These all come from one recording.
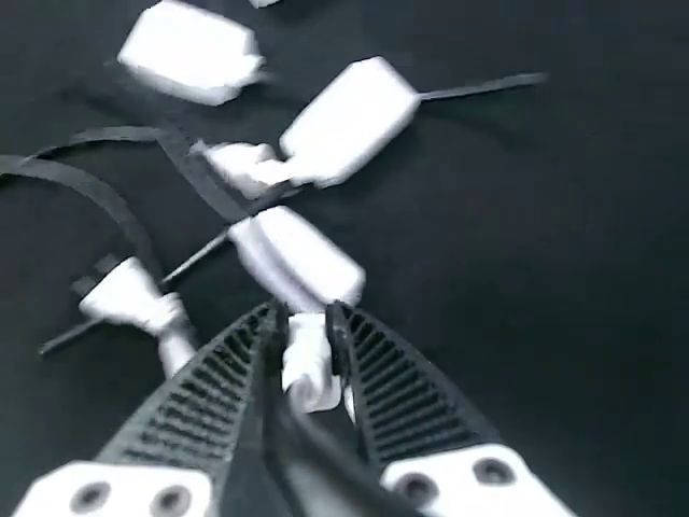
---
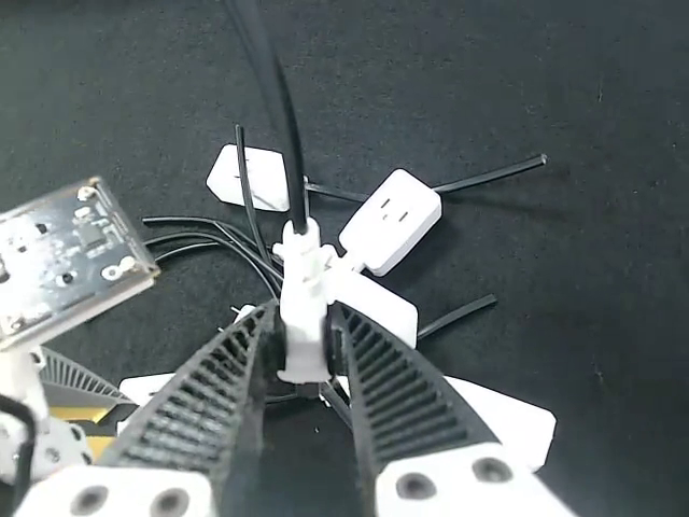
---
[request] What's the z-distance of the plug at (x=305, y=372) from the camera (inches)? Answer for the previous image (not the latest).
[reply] Approximately 4.5 inches
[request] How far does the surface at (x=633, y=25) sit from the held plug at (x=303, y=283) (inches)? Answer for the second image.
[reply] Approximately 10.4 inches
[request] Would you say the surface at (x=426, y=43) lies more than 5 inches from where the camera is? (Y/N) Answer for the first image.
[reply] Y
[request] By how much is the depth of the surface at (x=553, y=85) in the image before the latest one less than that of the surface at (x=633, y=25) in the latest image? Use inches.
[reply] 1.9 inches
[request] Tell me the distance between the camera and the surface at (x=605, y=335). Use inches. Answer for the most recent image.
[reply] Approximately 8.3 inches
